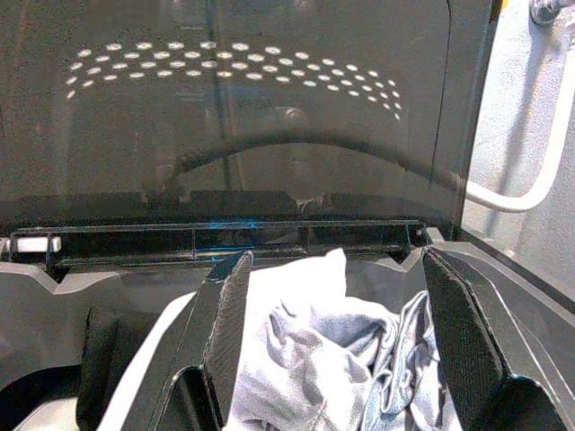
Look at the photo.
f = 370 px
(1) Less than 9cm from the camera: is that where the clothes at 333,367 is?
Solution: No.
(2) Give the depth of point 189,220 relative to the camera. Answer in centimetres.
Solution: 33.2cm.
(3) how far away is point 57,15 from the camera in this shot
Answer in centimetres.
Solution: Its depth is about 25.7cm.
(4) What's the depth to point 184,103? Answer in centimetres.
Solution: It's about 30.0cm away.
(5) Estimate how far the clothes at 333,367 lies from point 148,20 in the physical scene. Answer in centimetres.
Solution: About 27.5cm.
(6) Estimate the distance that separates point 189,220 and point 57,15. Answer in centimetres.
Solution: Looks like 18.0cm.
